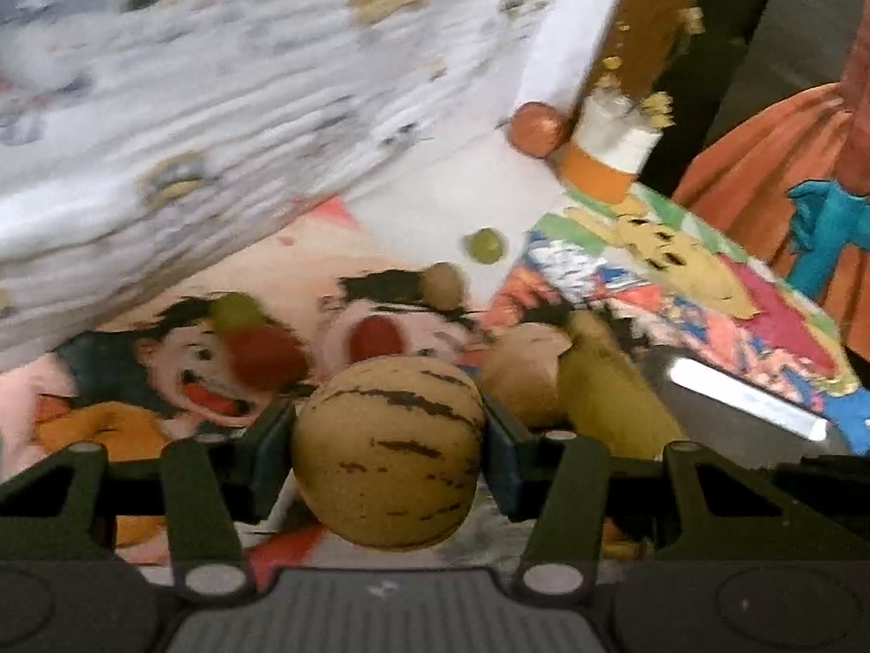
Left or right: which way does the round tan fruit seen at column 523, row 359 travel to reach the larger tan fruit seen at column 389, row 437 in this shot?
Left

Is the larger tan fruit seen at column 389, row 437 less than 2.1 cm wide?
No

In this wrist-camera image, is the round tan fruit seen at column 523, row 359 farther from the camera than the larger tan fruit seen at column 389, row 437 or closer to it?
Farther

